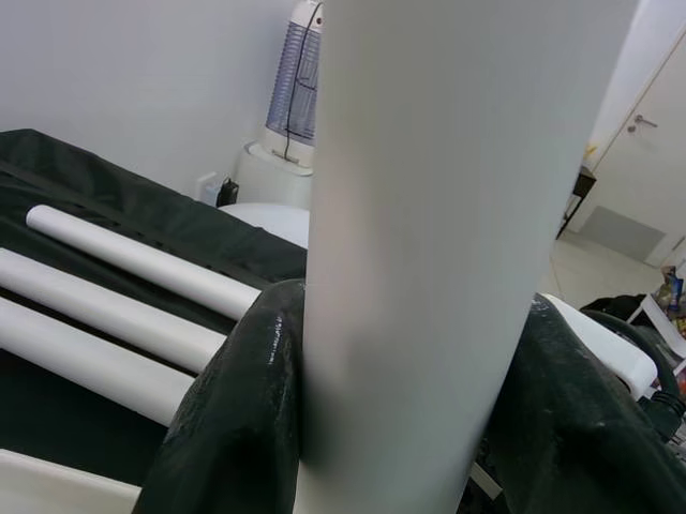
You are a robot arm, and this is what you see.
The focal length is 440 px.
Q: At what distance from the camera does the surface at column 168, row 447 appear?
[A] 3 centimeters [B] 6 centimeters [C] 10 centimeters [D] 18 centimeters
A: B
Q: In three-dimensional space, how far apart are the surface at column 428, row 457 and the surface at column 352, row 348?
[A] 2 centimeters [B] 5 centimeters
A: A
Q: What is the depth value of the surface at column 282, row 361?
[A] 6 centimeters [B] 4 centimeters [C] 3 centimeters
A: A
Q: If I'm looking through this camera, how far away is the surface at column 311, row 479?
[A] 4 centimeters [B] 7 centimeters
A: B
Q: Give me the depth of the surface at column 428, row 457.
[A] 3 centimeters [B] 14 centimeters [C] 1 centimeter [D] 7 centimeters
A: D
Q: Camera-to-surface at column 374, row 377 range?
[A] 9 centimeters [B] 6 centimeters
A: B
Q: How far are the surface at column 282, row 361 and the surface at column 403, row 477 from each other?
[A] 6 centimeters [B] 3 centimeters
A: B
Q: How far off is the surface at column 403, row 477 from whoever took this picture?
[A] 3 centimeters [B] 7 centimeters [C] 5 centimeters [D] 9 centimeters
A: B
